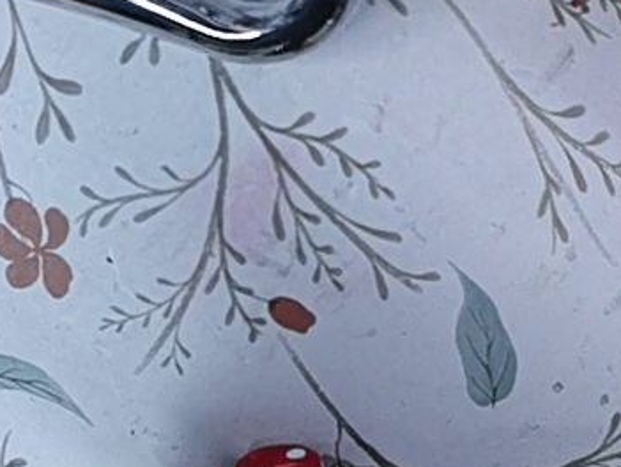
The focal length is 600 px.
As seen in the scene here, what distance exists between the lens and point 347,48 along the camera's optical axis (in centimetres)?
9.5

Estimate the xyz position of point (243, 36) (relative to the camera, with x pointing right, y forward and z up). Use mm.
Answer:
(-10, 85, 29)

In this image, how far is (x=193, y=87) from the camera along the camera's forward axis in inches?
3.79

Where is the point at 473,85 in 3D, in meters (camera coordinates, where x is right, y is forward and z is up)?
(0.027, 0.096, 0.024)

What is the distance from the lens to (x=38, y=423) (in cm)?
10.8

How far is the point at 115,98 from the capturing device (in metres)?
0.096

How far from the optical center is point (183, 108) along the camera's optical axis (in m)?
0.097

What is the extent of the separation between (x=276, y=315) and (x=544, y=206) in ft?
0.164

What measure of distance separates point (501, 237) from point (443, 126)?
0.022m

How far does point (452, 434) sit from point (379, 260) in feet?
0.121

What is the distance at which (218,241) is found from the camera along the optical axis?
10.1 centimetres

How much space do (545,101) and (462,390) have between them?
0.053 m

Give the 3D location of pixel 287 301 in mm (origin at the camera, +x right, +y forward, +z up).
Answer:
(-4, 103, -12)

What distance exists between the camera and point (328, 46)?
0.311 ft

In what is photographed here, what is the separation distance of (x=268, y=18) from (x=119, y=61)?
0.094 feet

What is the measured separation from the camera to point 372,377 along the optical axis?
10.5 cm

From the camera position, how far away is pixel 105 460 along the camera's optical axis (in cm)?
10.9

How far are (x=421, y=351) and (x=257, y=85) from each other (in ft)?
0.176
